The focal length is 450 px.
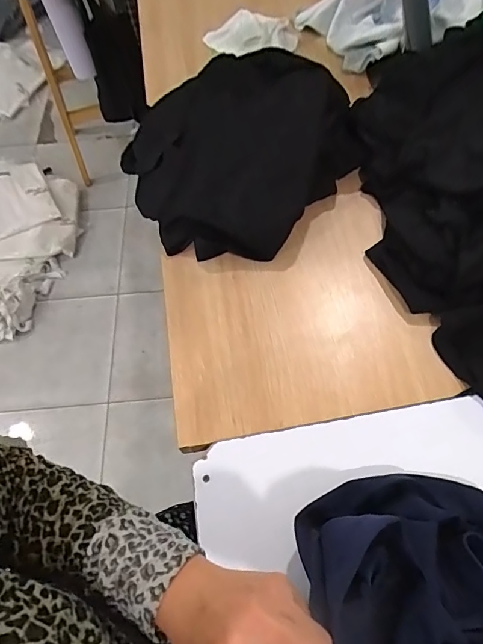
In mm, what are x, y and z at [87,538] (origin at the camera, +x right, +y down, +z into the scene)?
(-109, 156, 316)

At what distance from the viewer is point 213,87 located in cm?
79.2

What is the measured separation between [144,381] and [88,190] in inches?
30.92

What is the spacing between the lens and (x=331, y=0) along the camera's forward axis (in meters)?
0.953

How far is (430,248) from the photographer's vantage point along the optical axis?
57.4cm

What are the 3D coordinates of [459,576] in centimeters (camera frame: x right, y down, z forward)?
(20.6, 24.1, 38.3)

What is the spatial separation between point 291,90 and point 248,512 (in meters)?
0.600

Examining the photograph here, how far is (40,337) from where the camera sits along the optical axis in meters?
1.505

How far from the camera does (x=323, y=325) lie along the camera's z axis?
59.5 centimetres

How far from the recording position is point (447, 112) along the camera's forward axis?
666 mm

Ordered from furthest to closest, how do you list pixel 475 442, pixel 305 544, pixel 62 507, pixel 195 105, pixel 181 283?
pixel 195 105
pixel 181 283
pixel 475 442
pixel 305 544
pixel 62 507

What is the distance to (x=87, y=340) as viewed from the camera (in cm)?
151.5

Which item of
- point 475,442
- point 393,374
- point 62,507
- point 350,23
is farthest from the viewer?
point 350,23

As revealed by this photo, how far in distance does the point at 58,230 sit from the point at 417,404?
1.459 m

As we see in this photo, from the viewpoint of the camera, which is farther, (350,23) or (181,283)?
(350,23)

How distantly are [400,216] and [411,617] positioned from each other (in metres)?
0.500

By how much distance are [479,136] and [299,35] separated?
535 millimetres

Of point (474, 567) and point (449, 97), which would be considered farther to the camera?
point (449, 97)

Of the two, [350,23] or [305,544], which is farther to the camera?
[350,23]

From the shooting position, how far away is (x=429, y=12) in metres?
0.825

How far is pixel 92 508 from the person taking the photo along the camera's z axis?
1.088ft

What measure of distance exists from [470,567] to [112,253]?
1.522 meters

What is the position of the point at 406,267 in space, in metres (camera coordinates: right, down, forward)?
(0.220, -0.069, 0.593)
